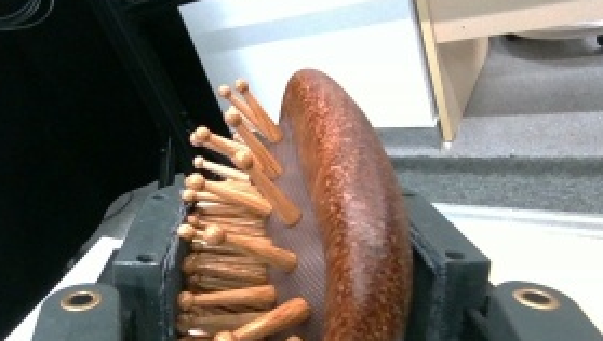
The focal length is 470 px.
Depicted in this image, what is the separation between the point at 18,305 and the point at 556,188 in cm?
147.4

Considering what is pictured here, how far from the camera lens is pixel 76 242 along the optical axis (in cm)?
139.4

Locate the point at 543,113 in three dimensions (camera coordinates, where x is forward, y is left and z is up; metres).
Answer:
(1.487, -0.698, 0.165)

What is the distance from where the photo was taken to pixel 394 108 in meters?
1.484

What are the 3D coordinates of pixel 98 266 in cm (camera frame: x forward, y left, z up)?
(48.2, 22.1, -10.5)

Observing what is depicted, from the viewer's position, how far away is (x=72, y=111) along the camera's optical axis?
1343mm

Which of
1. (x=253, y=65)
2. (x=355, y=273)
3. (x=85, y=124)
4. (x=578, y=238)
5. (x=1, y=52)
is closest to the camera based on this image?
(x=355, y=273)

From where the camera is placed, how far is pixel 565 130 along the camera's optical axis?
1.404 meters

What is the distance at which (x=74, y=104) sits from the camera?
52.93 inches

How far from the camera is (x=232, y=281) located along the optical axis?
3.61 inches

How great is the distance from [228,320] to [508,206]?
127.8 cm

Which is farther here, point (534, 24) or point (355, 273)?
point (534, 24)

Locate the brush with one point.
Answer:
(331,257)

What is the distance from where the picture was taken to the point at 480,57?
174.7cm

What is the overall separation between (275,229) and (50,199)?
141.9cm

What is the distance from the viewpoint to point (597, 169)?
49.53 inches

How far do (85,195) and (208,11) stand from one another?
2.367 feet

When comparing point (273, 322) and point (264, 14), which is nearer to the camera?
point (273, 322)
